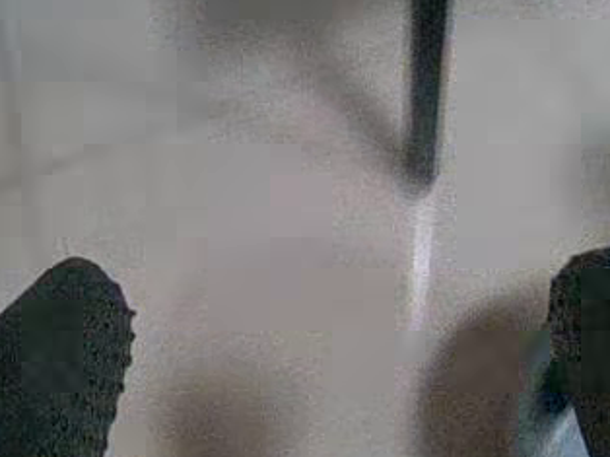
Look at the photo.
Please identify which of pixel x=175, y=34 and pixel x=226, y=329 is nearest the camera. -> pixel x=226, y=329
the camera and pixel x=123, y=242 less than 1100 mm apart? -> yes
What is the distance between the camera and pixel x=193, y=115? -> 807 mm
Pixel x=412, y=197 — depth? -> 741 mm
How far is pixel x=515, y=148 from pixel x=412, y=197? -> 106 mm
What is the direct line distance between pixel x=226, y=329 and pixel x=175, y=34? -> 331 mm
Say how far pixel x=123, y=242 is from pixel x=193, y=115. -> 149 mm
